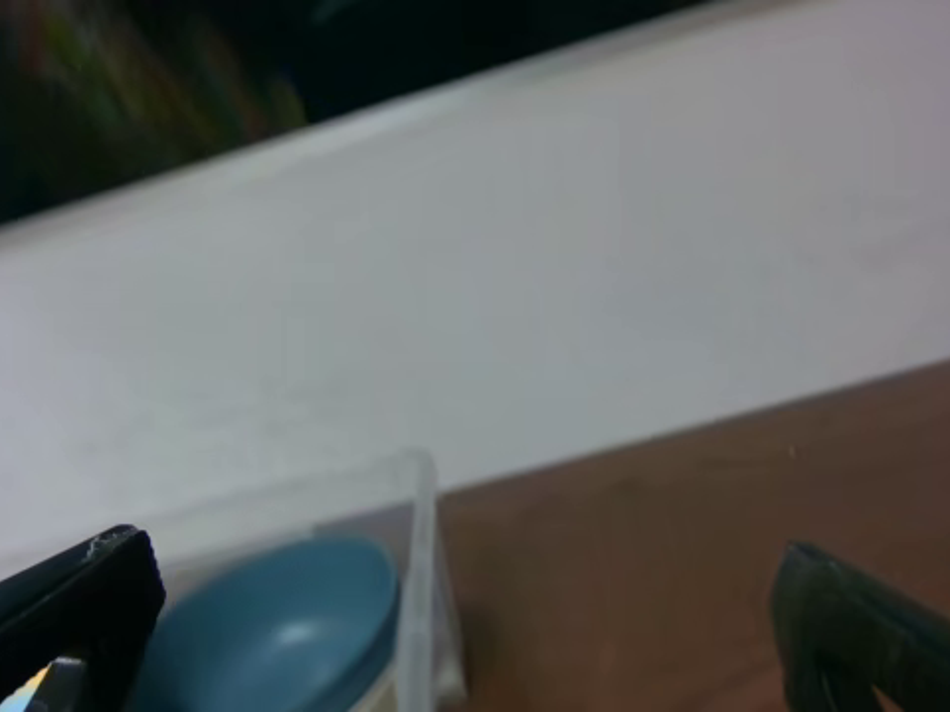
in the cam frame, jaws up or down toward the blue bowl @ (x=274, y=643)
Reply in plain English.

Should be down.

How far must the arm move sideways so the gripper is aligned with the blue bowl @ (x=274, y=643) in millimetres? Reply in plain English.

Close to 118 millimetres left.

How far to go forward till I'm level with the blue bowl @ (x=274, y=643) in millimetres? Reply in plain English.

Something like 223 millimetres.

